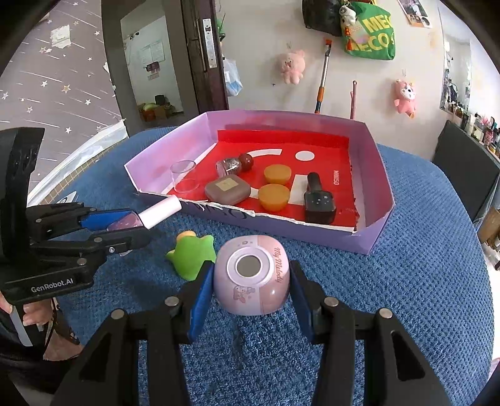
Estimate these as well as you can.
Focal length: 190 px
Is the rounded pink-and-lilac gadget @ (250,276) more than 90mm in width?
no
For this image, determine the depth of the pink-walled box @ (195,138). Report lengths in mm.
348mm
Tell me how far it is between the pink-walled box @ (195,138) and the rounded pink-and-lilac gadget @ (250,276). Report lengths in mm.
328mm
